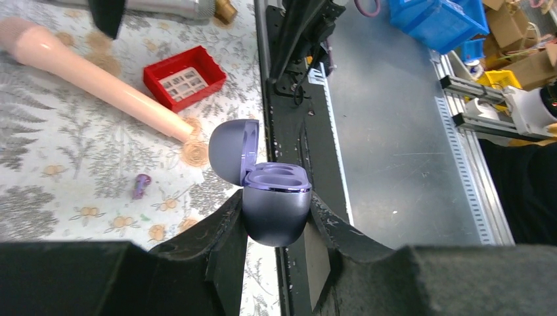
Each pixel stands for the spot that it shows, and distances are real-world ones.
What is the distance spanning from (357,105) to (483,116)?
42.9 centimetres

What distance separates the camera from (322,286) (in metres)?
0.084

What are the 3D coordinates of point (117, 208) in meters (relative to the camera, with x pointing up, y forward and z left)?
(-0.056, 0.332, 0.193)

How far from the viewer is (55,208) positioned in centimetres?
30.7

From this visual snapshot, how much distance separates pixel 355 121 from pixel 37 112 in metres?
0.488

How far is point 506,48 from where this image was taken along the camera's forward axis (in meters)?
2.746

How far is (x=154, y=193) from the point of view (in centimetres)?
35.6

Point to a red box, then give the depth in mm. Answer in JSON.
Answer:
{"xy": [186, 78], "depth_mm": 429}

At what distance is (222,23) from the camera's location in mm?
498

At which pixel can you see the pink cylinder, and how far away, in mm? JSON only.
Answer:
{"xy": [98, 72], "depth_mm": 342}

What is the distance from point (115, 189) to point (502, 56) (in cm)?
356.7

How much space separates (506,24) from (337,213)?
132.04 inches

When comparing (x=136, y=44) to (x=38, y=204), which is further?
(x=136, y=44)

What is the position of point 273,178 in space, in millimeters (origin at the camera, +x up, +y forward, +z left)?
(-7, 111, 2)

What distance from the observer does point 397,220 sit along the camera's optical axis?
1.677 feet

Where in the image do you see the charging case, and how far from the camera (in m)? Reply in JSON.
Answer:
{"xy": [276, 224], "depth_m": 0.107}

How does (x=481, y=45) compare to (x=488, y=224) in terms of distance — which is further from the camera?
(x=481, y=45)

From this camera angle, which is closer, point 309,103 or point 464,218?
point 309,103

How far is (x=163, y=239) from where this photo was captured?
1.126 feet

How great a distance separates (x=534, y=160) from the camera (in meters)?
0.732
